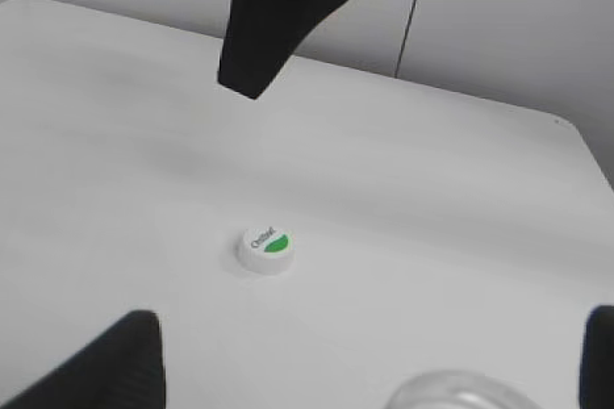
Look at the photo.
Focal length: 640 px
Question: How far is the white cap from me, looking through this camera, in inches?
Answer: roughly 14.9 in

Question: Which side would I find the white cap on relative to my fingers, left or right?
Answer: left

